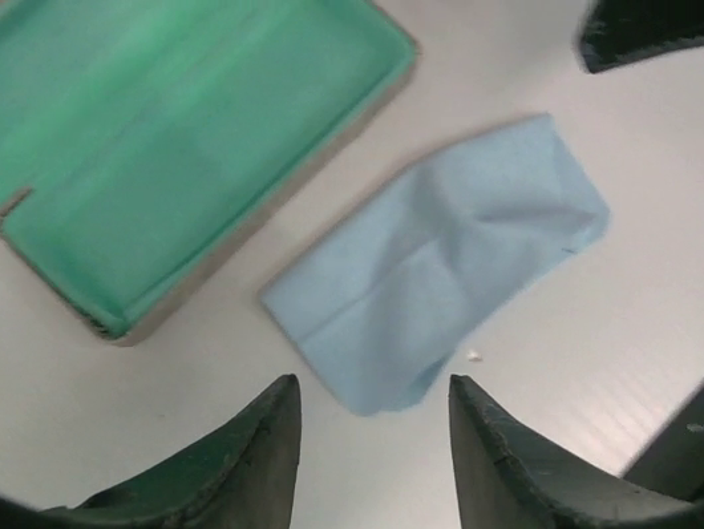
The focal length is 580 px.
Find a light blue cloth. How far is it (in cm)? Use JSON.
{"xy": [492, 209], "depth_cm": 22.1}
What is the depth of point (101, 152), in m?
0.22
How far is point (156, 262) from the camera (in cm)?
21.5
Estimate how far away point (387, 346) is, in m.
0.22
